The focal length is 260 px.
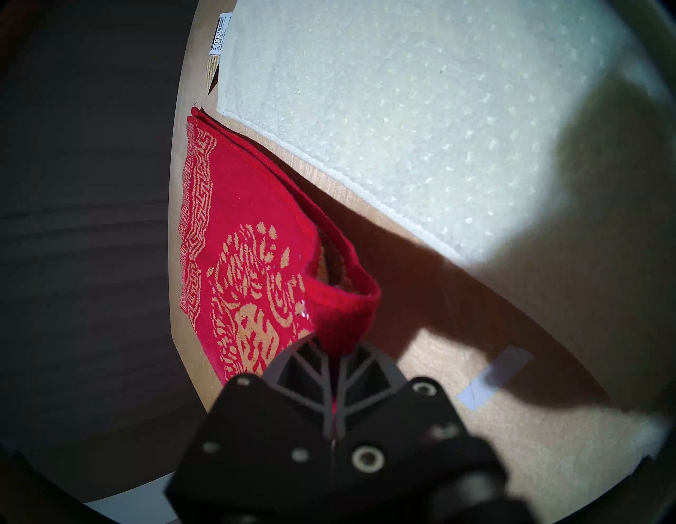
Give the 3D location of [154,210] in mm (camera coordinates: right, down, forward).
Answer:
(-681, -190, 905)

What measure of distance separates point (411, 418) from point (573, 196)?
8.4 cm

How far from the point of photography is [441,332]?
123 mm

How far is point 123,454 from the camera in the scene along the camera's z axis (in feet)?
4.402

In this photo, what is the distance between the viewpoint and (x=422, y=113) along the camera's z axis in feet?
0.330

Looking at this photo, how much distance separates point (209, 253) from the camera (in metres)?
0.282

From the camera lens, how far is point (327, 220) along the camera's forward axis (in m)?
0.144

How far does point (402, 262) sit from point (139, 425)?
7.769 feet

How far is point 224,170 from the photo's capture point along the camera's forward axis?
22.8cm

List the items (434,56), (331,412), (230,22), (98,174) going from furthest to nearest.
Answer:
1. (98,174)
2. (230,22)
3. (434,56)
4. (331,412)

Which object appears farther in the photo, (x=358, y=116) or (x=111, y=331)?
(x=111, y=331)

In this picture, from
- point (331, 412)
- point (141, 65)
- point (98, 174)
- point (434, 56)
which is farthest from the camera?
point (98, 174)

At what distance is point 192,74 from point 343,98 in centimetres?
29.9

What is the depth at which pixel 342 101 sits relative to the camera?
129 mm

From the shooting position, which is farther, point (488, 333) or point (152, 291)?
point (152, 291)

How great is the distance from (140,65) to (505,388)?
105.0cm

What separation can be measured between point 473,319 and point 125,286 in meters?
1.297

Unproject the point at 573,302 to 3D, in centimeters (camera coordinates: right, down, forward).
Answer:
(8.4, 1.5, 7.7)

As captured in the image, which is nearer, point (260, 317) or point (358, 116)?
point (358, 116)

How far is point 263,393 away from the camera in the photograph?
70 mm

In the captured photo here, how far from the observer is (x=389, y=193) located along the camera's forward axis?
120mm

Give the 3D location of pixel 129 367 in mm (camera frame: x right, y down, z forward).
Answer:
(-1131, 591, 1239)

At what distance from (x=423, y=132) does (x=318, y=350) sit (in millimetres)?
99
